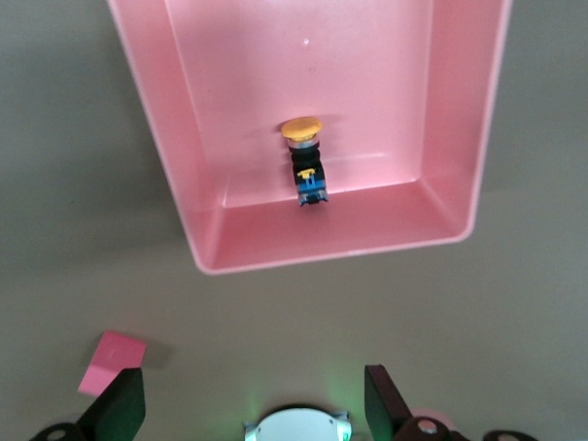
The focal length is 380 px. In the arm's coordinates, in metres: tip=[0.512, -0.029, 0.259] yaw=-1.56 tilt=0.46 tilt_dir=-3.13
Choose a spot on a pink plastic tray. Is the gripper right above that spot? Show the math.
Pink plastic tray: at (397, 75)
Where the gripper would land: (264, 154)
Error right in the image ≈ 0.123 m
Error up in the image ≈ 0.075 m
Image right, in the arm's axes = (cos(yaw), sin(yaw)) = (cos(-1.56), sin(-1.56)) = (0.011, -1.000)
Image up, in the arm's axes = (-sin(yaw), cos(yaw)) = (1.000, 0.011)
Move = error right × image right + error up × image up = 0.123 × (0.011, -1.000) + 0.075 × (1.000, 0.011) = (0.076, -0.122) m
Goal = tip + move = (0.512, -0.029) + (0.076, -0.122) = (0.588, -0.151) m
Distance to move = √(0.076² + (-0.122)²) = 0.144 m
Lined up (within 0.02 m)? 0.144 ≥ 0.02, so no
